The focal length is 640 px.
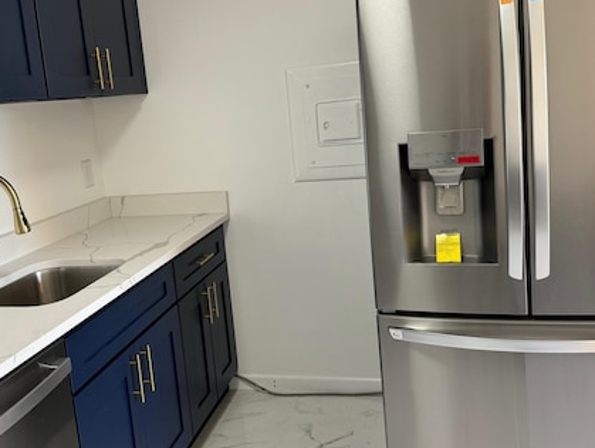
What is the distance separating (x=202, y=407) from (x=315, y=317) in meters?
0.64

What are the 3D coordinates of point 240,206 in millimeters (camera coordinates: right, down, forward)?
(-253, -76, 2809)

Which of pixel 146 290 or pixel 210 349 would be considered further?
pixel 210 349

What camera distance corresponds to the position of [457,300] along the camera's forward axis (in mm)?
1906

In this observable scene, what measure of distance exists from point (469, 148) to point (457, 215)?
0.24 m

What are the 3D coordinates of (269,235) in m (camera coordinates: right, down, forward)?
(-0.13, 0.05, 2.81)

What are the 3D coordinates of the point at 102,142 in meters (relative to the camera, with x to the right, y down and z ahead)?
(-0.90, -0.37, 2.87)

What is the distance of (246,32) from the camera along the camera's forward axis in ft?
8.65

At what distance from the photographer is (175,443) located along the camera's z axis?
2.26 m

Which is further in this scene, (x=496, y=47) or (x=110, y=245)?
(x=110, y=245)

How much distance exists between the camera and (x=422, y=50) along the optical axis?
1.77 meters

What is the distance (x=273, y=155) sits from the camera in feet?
8.94

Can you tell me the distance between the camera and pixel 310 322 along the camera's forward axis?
2864 millimetres

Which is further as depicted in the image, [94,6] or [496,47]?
[94,6]

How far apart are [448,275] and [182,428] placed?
1.13m

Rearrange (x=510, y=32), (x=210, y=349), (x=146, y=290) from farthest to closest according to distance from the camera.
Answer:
(x=210, y=349), (x=146, y=290), (x=510, y=32)

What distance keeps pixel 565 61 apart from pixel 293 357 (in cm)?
176

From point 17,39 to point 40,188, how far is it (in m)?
0.76

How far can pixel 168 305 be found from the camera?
2214 millimetres

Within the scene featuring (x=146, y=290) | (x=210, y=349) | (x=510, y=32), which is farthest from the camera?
(x=210, y=349)

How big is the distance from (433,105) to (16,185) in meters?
1.53

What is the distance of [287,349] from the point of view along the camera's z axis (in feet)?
9.58

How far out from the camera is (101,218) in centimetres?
284
